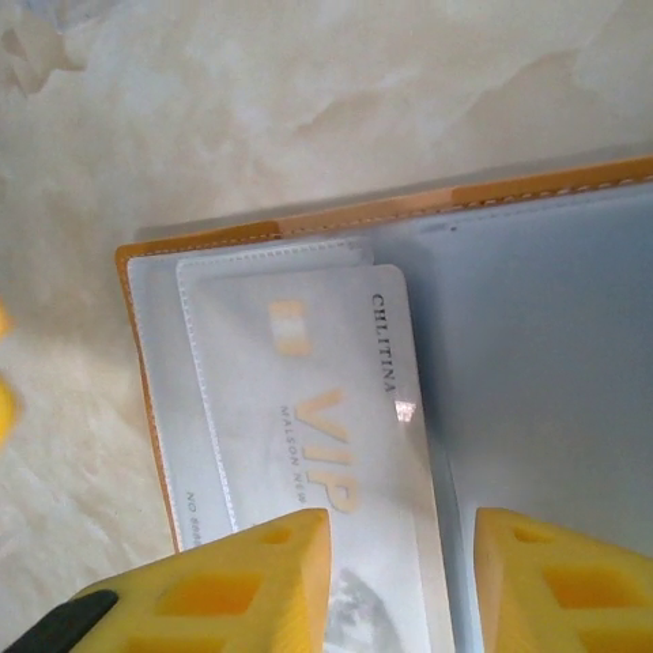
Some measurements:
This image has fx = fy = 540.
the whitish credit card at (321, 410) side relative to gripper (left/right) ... Left.
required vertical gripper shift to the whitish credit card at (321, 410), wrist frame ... 1 centimeter up.
